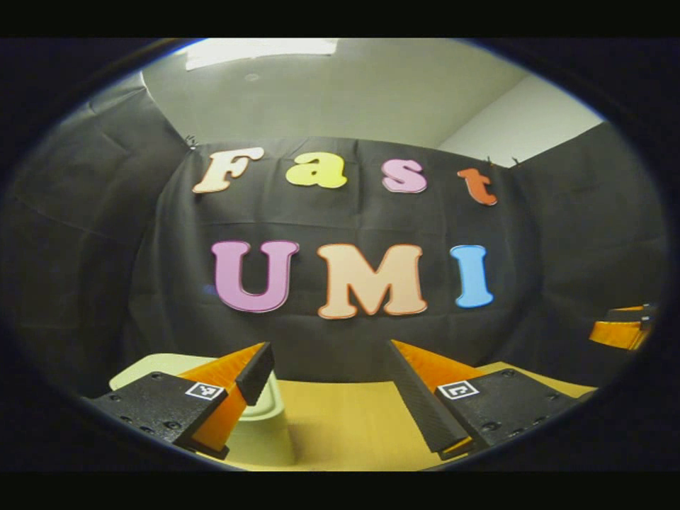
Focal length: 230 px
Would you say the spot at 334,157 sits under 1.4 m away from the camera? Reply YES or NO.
YES

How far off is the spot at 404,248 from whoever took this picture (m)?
~0.724 m

